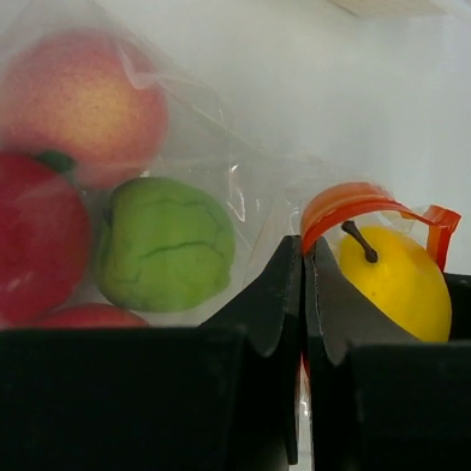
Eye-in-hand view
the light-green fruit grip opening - 63mm
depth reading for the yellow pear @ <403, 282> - 177mm
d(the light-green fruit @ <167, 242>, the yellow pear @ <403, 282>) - 107mm
